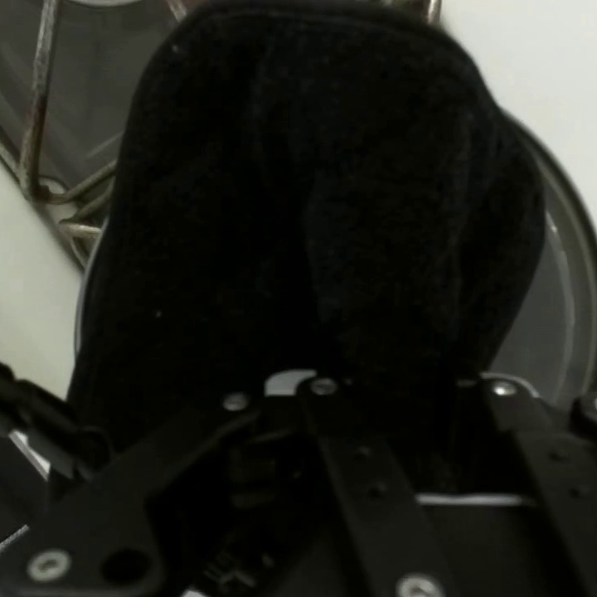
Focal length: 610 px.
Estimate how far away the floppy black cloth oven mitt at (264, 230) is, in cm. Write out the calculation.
Physical size ≈ 10.7 cm
Edges: (113, 199), (528, 285)
Apparent size = √((528 − 113)² + (285 − 199)²) = 424 px
Depth = focal length × physical size / apparent size = 610 × 10.7 / 424 = 15.4 cm
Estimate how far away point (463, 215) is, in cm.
14.4
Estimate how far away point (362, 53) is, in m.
0.13
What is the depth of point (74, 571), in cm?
8.0
